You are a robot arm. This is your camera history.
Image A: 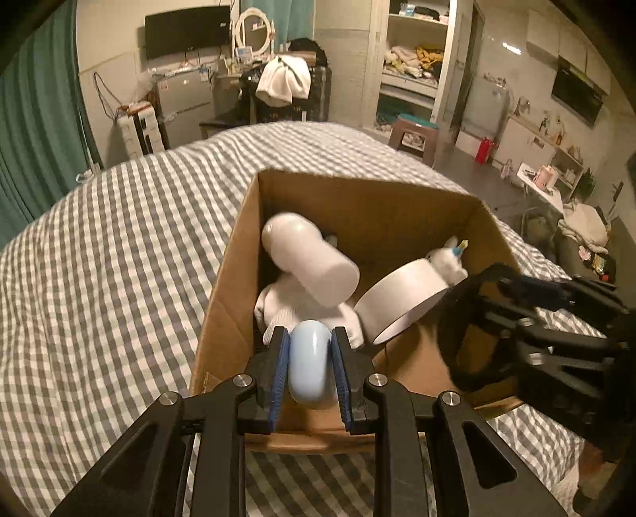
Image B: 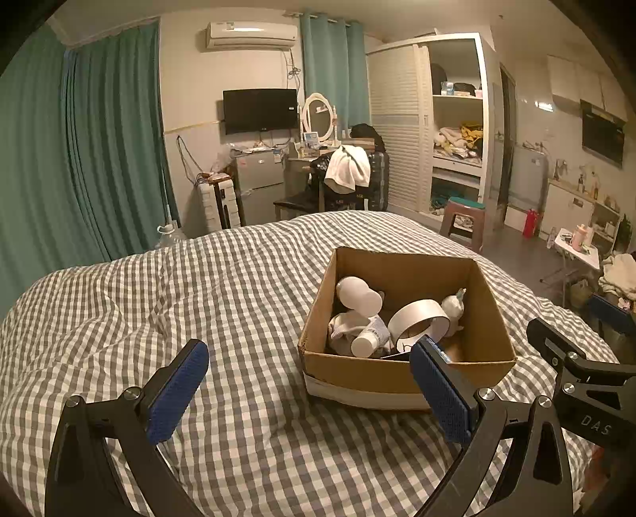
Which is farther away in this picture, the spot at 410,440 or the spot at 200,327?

Checking the spot at 410,440 against the spot at 200,327, the farther from the camera turns out to be the spot at 200,327.

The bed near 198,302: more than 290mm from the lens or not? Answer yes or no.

Yes.

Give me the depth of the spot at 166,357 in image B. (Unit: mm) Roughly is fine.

The range from the camera to the spot at 166,357 in image B is 278mm.

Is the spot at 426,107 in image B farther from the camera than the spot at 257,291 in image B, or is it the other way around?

Of the pair the spot at 426,107 in image B and the spot at 257,291 in image B, the one farther out is the spot at 426,107 in image B.

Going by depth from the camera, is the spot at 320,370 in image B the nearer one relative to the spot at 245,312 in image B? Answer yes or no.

Yes.

